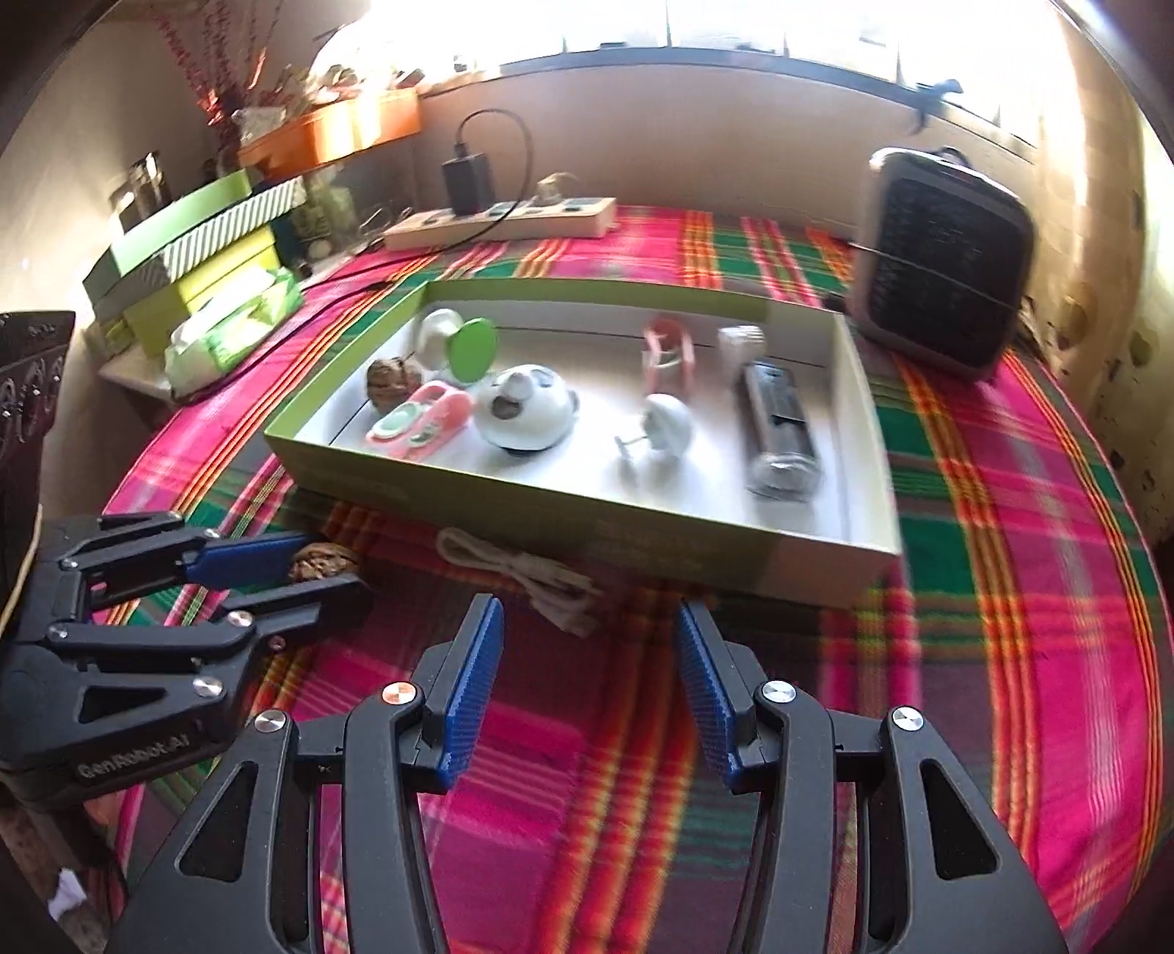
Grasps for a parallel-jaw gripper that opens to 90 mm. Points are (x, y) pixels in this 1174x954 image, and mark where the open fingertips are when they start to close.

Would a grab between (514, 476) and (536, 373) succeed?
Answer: Yes

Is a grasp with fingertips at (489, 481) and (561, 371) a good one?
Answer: Yes

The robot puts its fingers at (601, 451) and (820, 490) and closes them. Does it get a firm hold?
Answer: No

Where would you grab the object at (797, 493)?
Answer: [[693, 426], [892, 472]]

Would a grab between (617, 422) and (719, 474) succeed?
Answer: Yes

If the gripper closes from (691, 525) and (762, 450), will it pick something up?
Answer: No

